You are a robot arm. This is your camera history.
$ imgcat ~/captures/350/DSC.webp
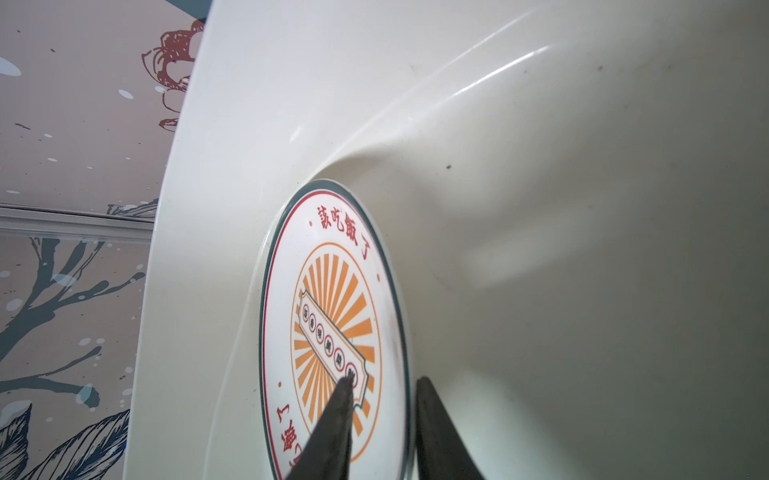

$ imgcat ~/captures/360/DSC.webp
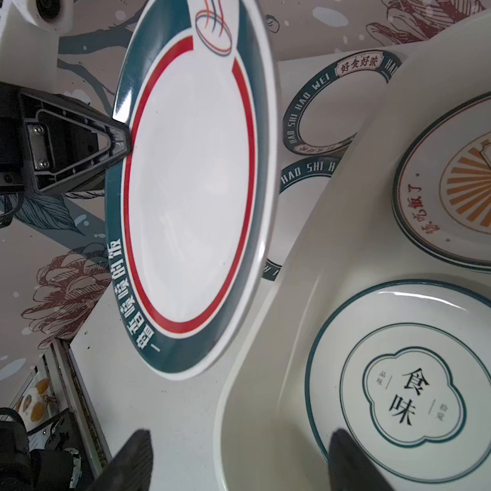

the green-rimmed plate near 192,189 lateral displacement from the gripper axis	26 mm to the left
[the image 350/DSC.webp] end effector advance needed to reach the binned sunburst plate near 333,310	59 mm
